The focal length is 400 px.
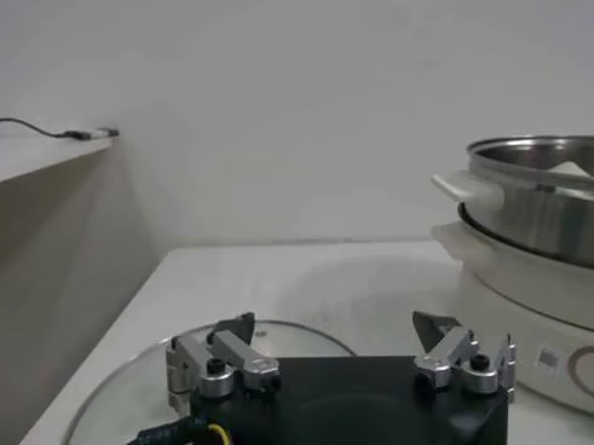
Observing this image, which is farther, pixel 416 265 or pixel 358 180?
pixel 358 180

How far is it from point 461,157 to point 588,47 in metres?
0.27

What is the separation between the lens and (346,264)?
2.224 feet

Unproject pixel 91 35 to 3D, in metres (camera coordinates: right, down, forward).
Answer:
(-0.334, -0.303, 0.659)

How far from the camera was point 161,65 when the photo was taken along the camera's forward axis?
672 mm

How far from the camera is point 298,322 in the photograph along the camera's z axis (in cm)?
51.7

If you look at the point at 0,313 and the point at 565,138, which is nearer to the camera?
the point at 565,138

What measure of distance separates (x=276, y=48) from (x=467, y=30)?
1.037 ft

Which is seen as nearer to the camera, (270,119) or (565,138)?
(565,138)

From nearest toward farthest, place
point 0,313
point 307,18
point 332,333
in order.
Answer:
point 332,333
point 307,18
point 0,313

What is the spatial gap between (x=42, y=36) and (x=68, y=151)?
0.23 metres

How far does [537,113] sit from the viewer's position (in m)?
0.68

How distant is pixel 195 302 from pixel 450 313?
1.162ft

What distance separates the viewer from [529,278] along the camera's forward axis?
1.125ft

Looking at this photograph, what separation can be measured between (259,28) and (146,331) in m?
0.49

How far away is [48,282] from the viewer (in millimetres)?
806

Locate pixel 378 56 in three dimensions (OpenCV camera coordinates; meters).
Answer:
(0.135, -0.276, 0.656)

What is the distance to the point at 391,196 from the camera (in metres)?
0.74

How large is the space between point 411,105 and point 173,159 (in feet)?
1.42

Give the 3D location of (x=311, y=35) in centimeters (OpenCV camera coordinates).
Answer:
(2.4, -30.5, 64.9)

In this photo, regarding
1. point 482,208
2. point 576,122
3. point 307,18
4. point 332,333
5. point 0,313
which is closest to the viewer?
point 482,208

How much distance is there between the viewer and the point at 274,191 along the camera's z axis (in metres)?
0.74

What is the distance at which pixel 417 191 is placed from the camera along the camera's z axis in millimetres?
735
